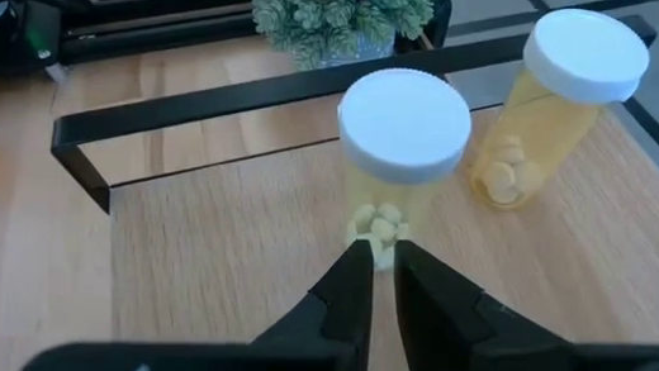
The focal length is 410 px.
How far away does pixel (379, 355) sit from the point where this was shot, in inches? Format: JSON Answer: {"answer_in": 4.4}
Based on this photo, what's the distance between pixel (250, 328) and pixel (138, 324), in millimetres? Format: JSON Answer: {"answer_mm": 32}
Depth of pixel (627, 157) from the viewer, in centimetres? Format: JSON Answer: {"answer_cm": 14.9}
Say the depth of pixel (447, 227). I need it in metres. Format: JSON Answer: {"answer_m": 0.134}
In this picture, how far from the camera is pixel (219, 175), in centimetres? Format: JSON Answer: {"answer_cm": 14.4}
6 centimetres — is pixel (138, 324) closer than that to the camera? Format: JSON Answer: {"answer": false}
